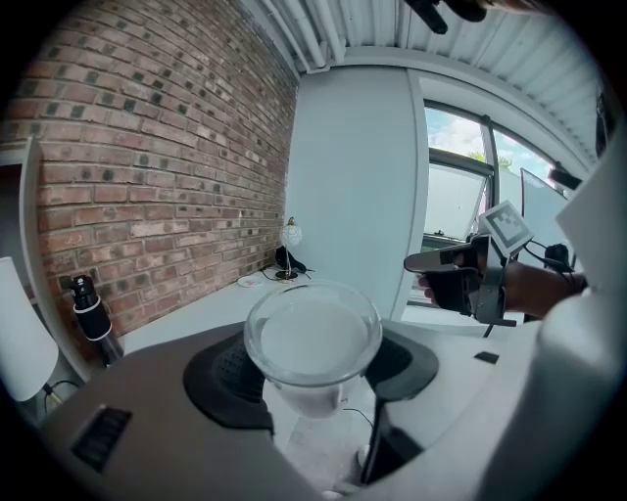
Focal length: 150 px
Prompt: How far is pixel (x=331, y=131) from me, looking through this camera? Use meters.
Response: 1.057

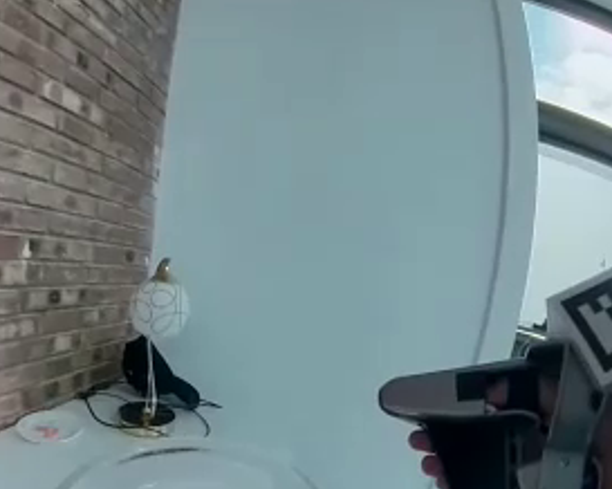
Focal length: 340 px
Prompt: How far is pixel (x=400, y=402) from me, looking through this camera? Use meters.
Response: 0.228

